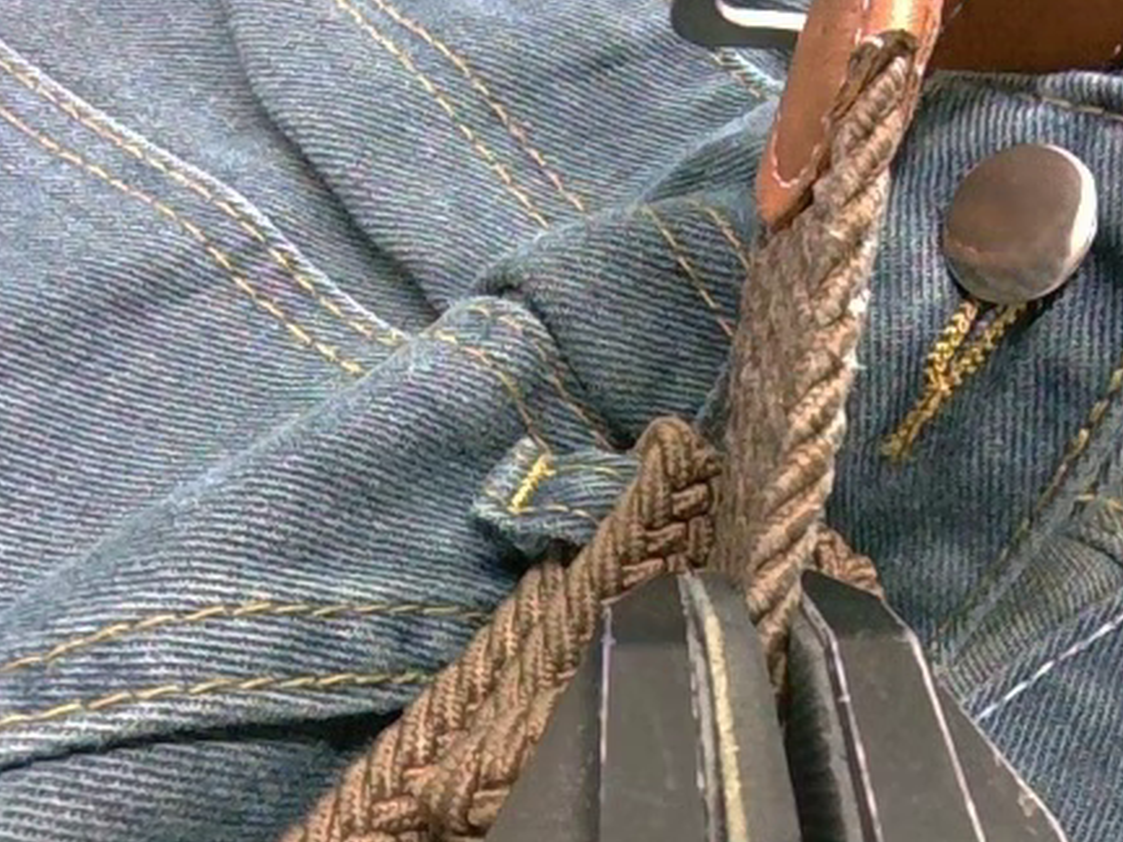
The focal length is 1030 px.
Estimate the round metal rivet button at 1020,232's real width, not how big it looks in the image. Reply in plain English. To fit around the round metal rivet button at 1020,232, the fingers should spread 1.4 cm.
For this image, determine the depth of the round metal rivet button at 1020,232. Reply in plain English. The distance between the lens and the round metal rivet button at 1020,232 is 9.7 cm.
